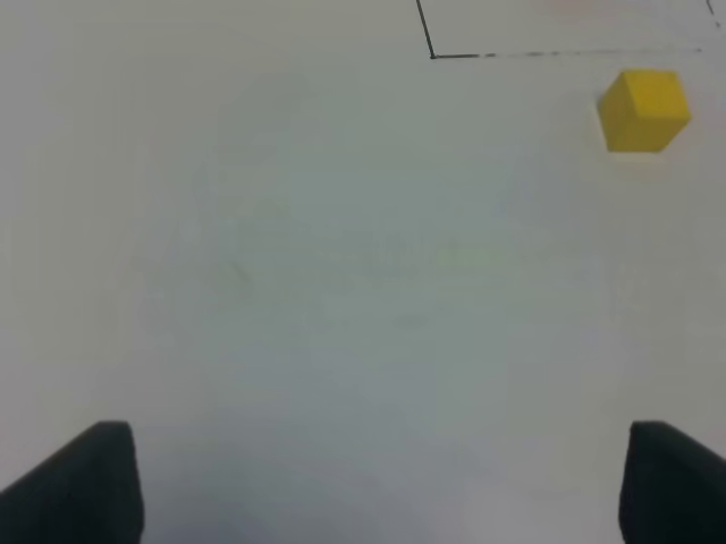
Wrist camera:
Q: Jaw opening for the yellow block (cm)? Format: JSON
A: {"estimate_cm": 6.0}
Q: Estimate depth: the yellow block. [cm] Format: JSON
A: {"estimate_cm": 45.0}
